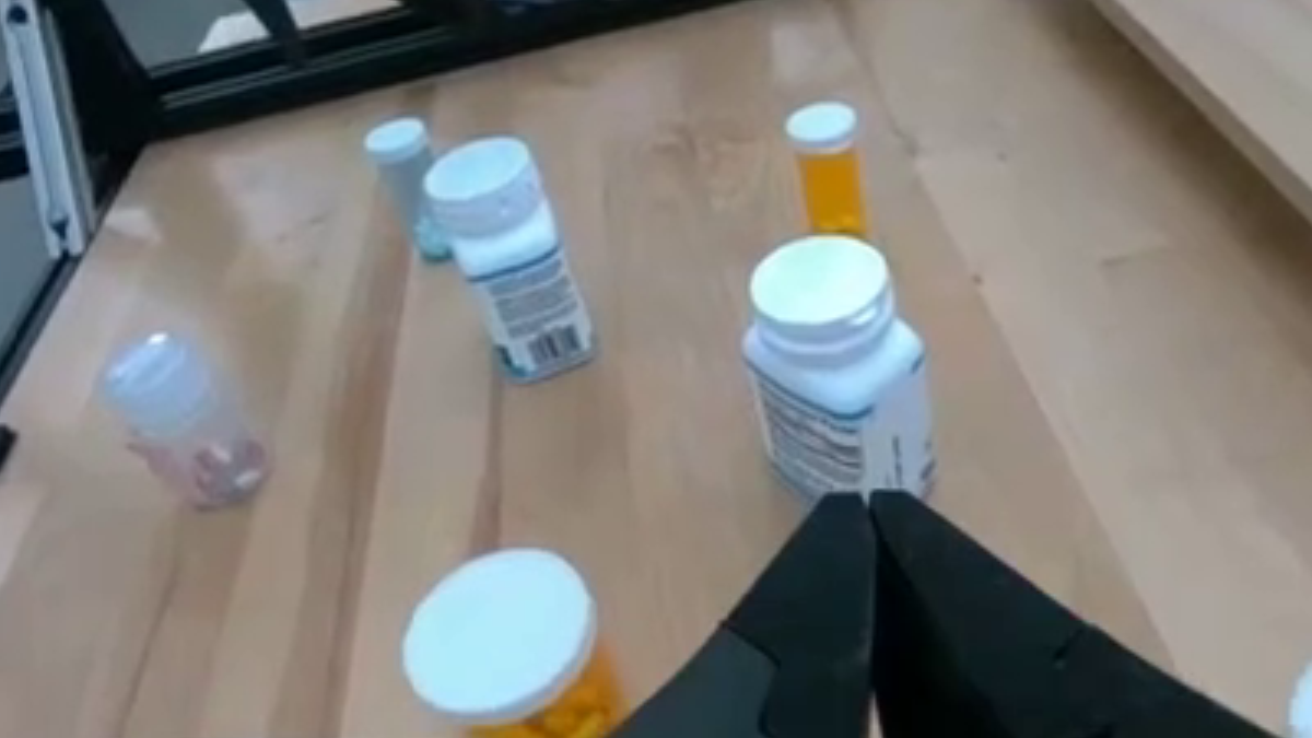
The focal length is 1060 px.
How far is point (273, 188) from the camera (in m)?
0.56
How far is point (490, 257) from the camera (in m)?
0.37
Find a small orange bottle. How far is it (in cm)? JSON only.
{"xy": [824, 126], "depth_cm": 39.6}
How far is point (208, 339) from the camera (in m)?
0.47
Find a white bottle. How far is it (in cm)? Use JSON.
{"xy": [838, 362], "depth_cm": 28.8}
